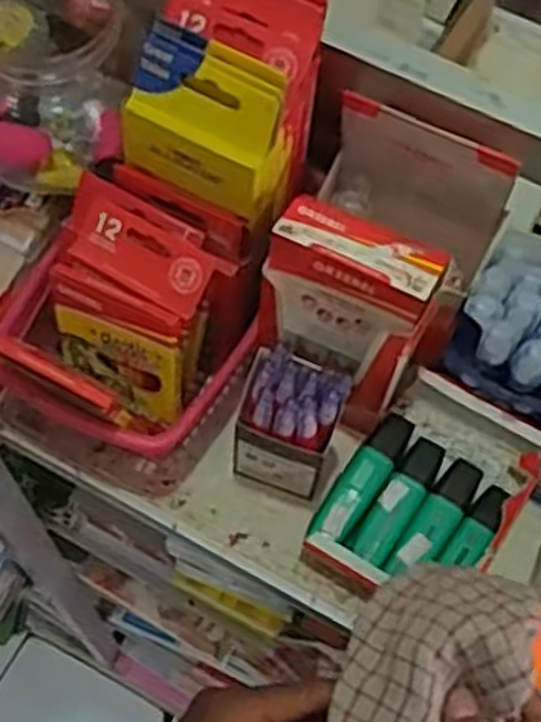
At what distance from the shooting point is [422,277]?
0.51 m

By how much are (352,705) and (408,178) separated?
0.40 m

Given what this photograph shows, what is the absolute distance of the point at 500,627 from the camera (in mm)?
411

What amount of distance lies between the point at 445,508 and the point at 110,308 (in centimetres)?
24.7

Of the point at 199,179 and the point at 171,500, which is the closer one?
the point at 199,179

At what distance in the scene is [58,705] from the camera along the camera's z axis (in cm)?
148.4

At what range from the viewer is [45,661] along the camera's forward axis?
1.48 m

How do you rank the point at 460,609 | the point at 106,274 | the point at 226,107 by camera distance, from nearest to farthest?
the point at 460,609 < the point at 226,107 < the point at 106,274

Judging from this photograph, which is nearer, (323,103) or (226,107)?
(226,107)

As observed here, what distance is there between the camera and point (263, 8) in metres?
0.55

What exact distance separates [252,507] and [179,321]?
143mm

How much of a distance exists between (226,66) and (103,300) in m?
0.15

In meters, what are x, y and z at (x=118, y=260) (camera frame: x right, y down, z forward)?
(-0.095, -0.060, 0.577)

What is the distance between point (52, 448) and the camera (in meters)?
0.63

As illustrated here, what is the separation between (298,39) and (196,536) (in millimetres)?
308

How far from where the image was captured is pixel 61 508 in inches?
31.03

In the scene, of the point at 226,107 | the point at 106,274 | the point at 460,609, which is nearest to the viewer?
the point at 460,609

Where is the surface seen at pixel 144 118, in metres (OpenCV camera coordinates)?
(-0.072, -0.134, 0.540)

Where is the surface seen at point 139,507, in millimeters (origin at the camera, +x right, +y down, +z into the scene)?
(-90, 101, 617)

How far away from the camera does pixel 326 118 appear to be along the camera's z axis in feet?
1.97

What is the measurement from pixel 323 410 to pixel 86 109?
0.27m

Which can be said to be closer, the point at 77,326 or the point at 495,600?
the point at 495,600

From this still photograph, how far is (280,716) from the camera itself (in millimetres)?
413
